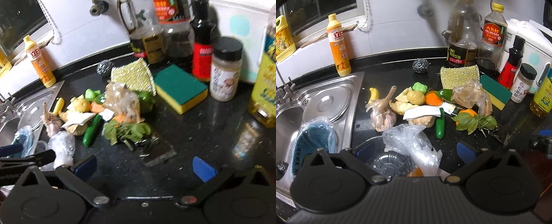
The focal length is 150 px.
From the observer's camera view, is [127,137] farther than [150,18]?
No

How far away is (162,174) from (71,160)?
0.165m

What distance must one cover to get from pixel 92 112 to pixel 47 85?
344 millimetres

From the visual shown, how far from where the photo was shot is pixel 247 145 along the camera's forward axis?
0.644 ft

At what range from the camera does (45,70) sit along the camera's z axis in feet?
1.625

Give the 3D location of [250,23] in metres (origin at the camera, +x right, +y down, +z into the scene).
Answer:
(0.179, -0.149, 0.159)

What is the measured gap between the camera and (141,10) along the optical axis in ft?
1.041

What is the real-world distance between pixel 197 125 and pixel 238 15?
212 millimetres

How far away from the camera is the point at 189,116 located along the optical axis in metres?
0.268

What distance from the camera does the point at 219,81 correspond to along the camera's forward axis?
0.235 metres

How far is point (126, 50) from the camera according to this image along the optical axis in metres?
0.492

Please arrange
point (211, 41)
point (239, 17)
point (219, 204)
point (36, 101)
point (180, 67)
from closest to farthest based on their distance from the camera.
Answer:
point (219, 204)
point (239, 17)
point (211, 41)
point (180, 67)
point (36, 101)

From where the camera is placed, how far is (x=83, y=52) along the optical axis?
1.665 feet

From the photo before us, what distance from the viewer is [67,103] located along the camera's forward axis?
0.423m

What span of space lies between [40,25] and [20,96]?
1.297 feet

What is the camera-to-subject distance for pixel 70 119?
0.323 m

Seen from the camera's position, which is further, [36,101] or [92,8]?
[36,101]

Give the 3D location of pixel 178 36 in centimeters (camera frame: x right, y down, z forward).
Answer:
(8.4, -16.5, 28.4)

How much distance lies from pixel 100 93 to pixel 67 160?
8.19 inches

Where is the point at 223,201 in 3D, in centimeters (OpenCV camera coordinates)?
(3.5, 3.6, 4.6)

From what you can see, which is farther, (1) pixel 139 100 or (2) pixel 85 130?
(2) pixel 85 130

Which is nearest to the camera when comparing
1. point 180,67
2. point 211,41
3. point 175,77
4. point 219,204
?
point 219,204

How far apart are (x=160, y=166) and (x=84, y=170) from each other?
0.152 metres
